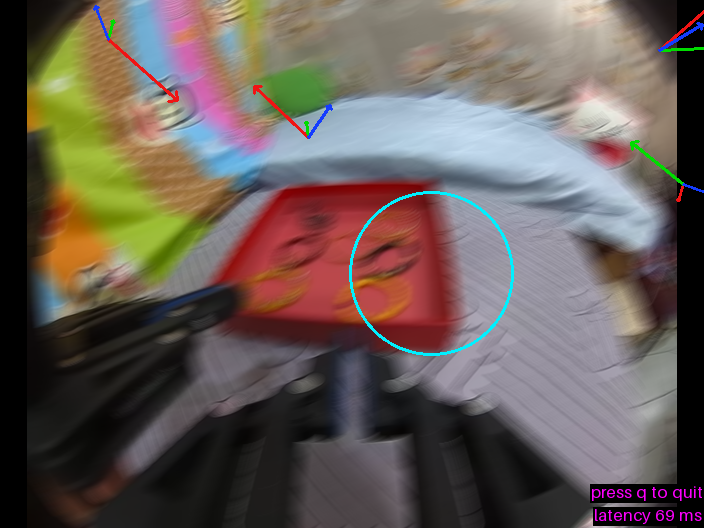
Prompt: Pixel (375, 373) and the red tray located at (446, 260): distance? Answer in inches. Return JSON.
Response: {"result_in": 6.8}

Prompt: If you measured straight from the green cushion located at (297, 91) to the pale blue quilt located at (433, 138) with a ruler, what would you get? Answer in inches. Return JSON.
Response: {"result_in": 29.2}

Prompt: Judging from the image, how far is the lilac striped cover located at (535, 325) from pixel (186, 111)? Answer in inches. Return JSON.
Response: {"result_in": 32.4}

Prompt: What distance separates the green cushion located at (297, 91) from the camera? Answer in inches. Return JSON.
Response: {"result_in": 34.8}

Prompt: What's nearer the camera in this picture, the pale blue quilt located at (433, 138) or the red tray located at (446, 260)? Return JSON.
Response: {"result": "red tray"}

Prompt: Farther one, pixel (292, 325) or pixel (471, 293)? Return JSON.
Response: {"result": "pixel (471, 293)"}

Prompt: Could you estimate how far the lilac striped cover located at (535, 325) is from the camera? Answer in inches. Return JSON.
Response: {"result_in": 8.2}

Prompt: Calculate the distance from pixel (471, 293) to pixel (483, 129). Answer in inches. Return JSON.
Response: {"result_in": 24.7}

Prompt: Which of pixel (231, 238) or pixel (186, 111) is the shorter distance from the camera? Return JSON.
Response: {"result": "pixel (231, 238)"}

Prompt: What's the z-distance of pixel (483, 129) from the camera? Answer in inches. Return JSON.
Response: {"result_in": 23.4}

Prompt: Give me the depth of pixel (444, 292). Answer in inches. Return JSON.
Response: {"result_in": 8.9}

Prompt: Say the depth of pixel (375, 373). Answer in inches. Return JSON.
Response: {"result_in": 3.5}

